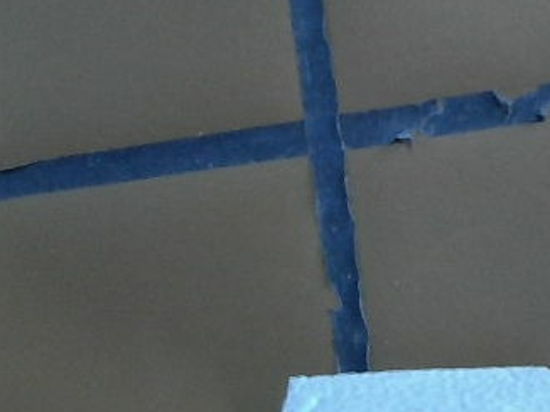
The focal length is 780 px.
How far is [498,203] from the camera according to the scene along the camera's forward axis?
19.9 cm

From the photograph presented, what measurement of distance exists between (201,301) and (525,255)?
3.53 inches

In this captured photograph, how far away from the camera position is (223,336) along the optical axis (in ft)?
0.726

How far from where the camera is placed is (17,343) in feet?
0.787

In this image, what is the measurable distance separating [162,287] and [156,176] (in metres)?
0.031

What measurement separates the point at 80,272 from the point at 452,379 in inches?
4.91

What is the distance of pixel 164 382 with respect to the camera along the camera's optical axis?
8.92 inches

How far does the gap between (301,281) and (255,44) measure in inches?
2.63

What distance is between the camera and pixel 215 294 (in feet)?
0.728

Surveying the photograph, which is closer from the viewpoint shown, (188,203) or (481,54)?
(481,54)

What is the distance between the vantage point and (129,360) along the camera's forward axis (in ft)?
0.753

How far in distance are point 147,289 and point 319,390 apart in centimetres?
9.5

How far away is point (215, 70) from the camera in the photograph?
0.728 ft

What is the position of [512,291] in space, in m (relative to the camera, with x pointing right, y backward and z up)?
(0.061, -0.198, -0.022)

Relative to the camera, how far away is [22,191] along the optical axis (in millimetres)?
239

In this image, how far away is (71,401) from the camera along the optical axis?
9.24 inches

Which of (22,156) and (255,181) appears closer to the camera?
(255,181)

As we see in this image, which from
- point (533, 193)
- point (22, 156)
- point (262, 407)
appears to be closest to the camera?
point (533, 193)

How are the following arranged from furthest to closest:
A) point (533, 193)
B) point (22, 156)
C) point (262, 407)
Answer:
point (22, 156) → point (262, 407) → point (533, 193)

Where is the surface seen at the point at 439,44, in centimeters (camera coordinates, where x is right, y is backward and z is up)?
(4.4, -20.3, 4.3)

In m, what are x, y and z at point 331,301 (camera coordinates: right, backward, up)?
(0.015, -0.212, -0.026)

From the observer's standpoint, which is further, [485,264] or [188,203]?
[188,203]

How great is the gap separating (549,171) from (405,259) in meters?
0.044
